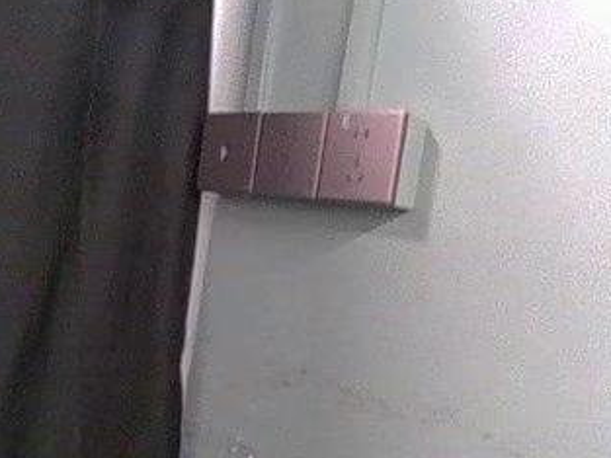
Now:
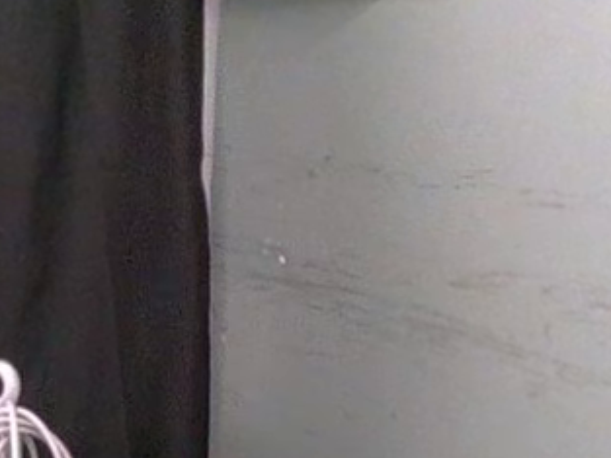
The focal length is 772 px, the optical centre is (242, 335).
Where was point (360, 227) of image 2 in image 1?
[328, 441]
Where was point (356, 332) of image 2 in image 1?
out of view
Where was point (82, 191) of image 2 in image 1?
[62, 372]
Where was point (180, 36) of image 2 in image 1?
[174, 236]
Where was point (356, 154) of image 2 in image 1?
[330, 372]
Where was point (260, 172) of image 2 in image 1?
[237, 371]
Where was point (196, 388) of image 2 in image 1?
out of view
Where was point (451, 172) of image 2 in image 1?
[419, 405]
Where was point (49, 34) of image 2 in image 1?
[49, 226]
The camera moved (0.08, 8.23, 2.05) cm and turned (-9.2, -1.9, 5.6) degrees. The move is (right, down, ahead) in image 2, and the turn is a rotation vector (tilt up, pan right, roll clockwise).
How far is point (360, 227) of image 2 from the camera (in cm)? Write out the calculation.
In image 1: (328, 441)
Lens distortion: small
Without the rotation = (328, 441) rotated by (9.2, 1.9, -5.6) degrees = (357, 307)
Parallax in y = 307 − 227 = 80 px
Pixels from centre = 307 − 335 = -28 px
Depth = (focal length × move down − pixels from centre × move ahead) ÷ parallax = (772 × 8.23 − (-28) × 2.05) ÷ 80 = (6353.56 − (-57.4)) ÷ 80 = 6410.96 ÷ 80 = 80.1 cm
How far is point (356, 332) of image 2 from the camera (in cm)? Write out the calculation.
In image 1: out of view, so can't triangulate
Depth ≈ 82.6 cm
